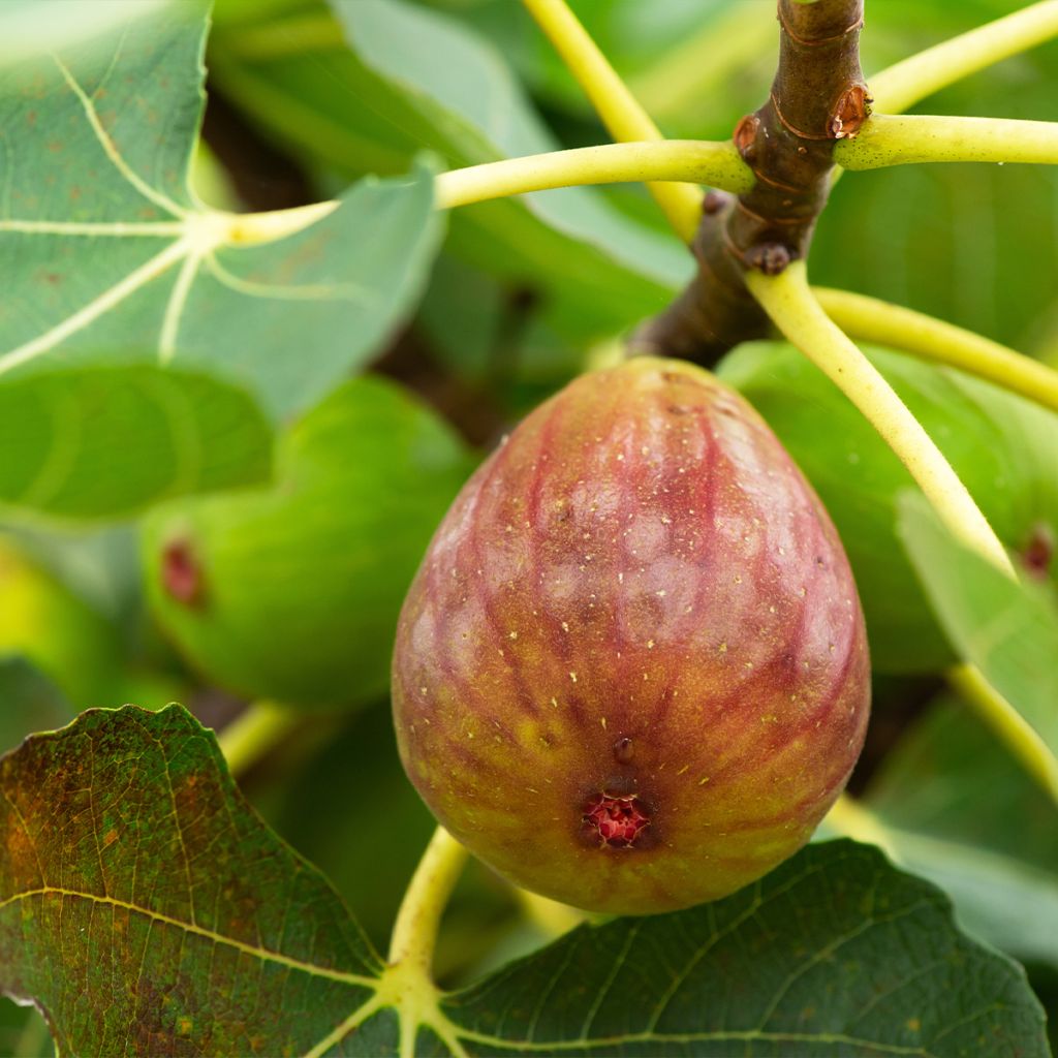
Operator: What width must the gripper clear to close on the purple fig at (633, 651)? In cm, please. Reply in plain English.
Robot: The purple fig at (633, 651): about 4.4 centimetres.
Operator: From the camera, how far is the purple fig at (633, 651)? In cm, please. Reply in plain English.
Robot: Roughly 20.9 centimetres.
